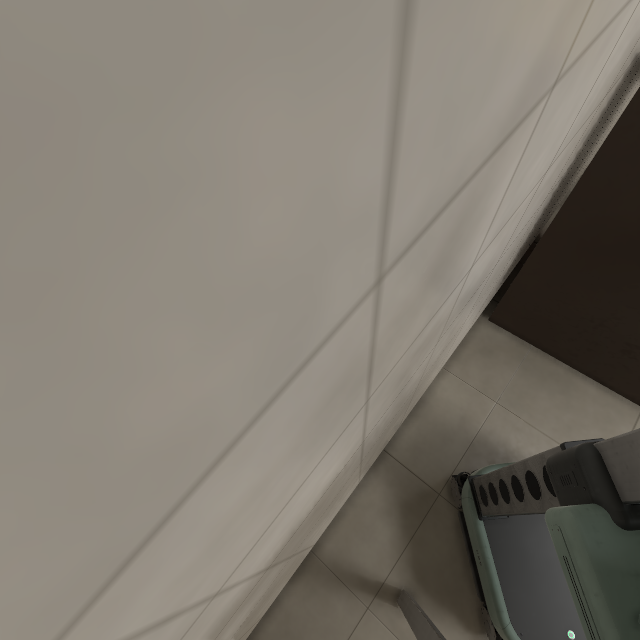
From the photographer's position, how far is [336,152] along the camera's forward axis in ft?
0.458

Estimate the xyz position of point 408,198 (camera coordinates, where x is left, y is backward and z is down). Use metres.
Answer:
(-0.055, -0.223, -0.075)

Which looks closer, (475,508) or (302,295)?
(302,295)

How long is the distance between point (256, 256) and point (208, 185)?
38mm

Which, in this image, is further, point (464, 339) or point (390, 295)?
point (464, 339)

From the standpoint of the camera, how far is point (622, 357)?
1495mm

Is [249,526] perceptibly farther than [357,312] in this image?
Yes

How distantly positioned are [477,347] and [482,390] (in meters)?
0.224

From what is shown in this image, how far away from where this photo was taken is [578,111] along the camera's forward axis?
610 mm

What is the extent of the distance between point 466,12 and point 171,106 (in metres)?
0.151

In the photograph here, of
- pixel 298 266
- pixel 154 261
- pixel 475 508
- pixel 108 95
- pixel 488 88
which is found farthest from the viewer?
pixel 475 508

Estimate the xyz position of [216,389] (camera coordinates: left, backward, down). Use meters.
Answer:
(0.047, -0.166, 0.032)

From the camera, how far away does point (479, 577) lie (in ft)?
4.130

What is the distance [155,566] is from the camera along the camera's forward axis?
22.7 centimetres

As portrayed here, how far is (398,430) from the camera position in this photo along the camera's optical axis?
5.446 feet

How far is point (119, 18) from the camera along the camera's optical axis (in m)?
0.066

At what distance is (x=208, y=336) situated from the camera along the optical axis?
139 mm

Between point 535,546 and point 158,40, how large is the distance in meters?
1.563

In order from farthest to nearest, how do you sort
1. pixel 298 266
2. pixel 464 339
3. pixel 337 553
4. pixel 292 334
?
pixel 464 339 → pixel 337 553 → pixel 292 334 → pixel 298 266

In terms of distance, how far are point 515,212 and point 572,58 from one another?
1.148ft

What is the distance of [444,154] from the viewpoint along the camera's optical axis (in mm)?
231

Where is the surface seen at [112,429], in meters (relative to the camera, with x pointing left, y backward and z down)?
(0.072, -0.125, 0.038)

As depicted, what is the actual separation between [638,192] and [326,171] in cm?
131.9
